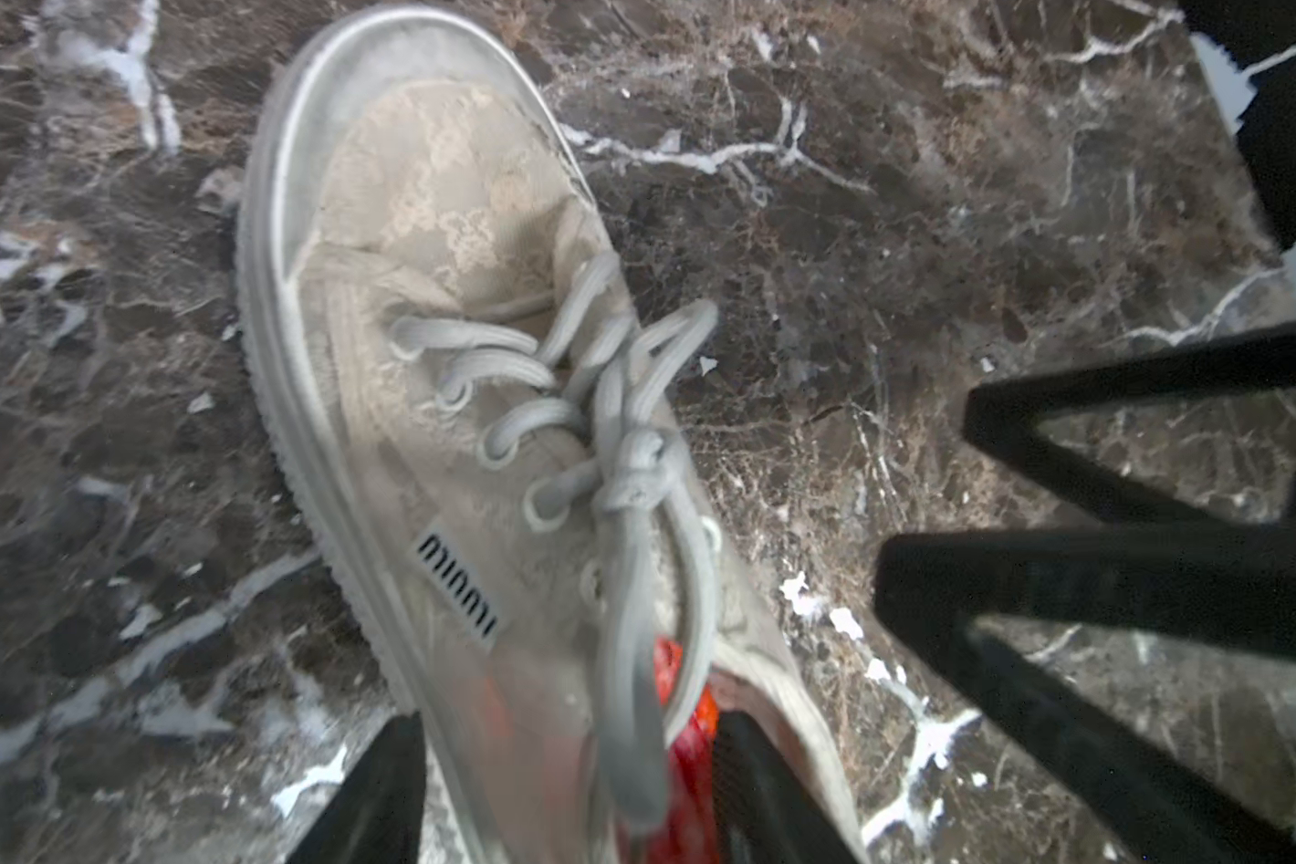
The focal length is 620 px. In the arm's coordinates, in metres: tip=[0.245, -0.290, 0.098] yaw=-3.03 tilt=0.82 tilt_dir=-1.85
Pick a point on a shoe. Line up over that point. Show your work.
Shoe: pixel (460, 371)
Spot straight below the gripper: (442, 667)
Error right in the picture ≈ -0.014 m (measured in the arm's xy plane; from this camera angle, the point appears right of the landing spot)
Error up in the picture ≈ 0.059 m
Picture right, in the arm's axes = (cos(yaw), sin(yaw)) = (cos(-3.03), sin(-3.03)) = (-0.994, -0.111)
Picture up, in the arm's axes = (-sin(yaw), cos(yaw)) = (0.111, -0.994)
Move = error right · picture right + error up · picture up = -0.014 · (-0.994, -0.111) + 0.059 · (0.111, -0.994) = (0.020, -0.057) m
Target = tip + move = (0.245, -0.290) + (0.020, -0.057) = (0.265, -0.347) m
Length of the move = √(0.020² + (-0.057)²) = 0.060 m
Lined up already (within 0.02 m)? 0.060 ≥ 0.02, so no
